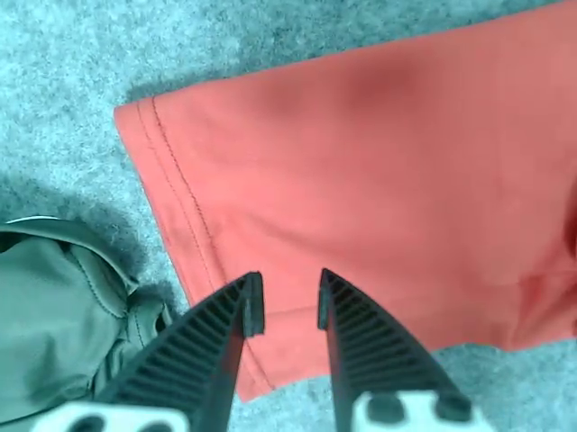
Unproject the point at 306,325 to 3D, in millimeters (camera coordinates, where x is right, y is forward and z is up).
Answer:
(11, 214, -57)

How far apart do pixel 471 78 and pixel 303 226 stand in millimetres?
97

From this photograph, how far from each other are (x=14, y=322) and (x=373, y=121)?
0.179 meters

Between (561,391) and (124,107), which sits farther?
(561,391)

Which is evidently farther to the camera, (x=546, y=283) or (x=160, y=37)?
(x=546, y=283)

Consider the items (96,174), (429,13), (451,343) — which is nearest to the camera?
(429,13)

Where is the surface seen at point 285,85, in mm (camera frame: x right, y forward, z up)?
(-1, 173, 56)

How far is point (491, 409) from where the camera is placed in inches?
9.27

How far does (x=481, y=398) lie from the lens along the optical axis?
233mm

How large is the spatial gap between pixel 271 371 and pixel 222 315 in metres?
0.123

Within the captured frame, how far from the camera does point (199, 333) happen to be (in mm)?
100

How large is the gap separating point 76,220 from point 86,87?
62 mm

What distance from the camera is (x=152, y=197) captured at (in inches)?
7.34

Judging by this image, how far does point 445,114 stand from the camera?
0.593ft

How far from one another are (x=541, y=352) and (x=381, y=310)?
0.169 meters

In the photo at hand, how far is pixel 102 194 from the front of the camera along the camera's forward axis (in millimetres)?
193

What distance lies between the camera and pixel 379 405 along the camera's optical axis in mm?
75

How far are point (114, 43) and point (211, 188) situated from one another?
0.072 meters

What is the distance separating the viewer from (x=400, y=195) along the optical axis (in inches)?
7.54

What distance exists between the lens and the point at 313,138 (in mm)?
180

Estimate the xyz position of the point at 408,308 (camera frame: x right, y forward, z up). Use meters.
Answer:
(0.063, 0.211, -0.047)

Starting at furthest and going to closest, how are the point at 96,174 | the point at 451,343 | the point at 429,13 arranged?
the point at 451,343 > the point at 96,174 > the point at 429,13

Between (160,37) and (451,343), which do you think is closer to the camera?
(160,37)
